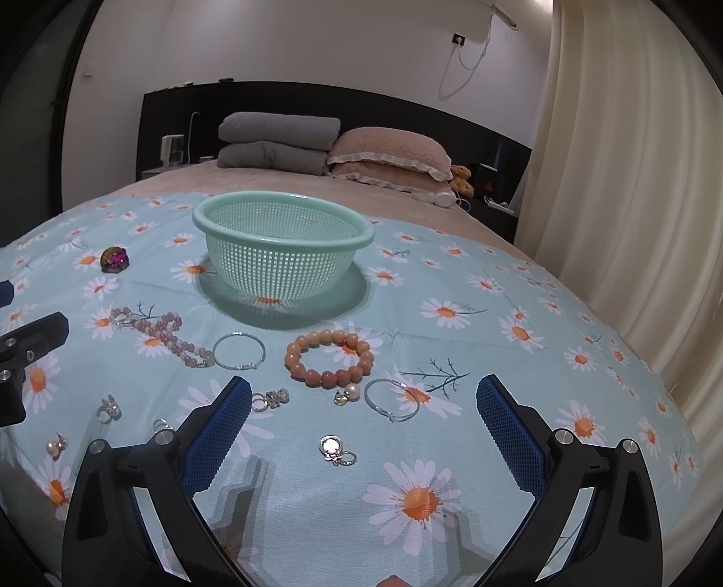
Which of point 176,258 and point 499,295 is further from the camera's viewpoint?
point 499,295

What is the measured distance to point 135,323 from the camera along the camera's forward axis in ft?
0.635

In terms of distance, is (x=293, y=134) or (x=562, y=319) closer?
(x=562, y=319)

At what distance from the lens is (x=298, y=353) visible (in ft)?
0.726

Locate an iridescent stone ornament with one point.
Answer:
(115, 258)

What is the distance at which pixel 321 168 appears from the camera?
1298 mm

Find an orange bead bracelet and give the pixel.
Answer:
(329,358)

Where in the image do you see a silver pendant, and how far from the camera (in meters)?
[332, 447], 0.153 meters

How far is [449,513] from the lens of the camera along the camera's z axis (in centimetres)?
12.0

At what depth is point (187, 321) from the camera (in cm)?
21.9

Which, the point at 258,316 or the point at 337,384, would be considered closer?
the point at 337,384

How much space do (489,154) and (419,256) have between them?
1.683 metres

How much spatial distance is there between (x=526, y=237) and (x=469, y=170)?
0.604m

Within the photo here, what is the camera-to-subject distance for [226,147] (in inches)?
47.28

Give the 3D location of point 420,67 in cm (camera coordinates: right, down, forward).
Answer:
(39.9, -156.5, 134.1)

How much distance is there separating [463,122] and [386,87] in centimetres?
56.6

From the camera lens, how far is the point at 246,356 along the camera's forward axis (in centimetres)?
20.6

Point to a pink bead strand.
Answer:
(163,337)

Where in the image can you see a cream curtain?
(633,181)

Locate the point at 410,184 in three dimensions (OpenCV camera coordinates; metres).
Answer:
(0.261, -0.614, 1.360)

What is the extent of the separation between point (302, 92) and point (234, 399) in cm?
190.6

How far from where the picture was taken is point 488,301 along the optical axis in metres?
0.375

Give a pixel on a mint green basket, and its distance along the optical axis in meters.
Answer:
[283, 226], 0.389 meters
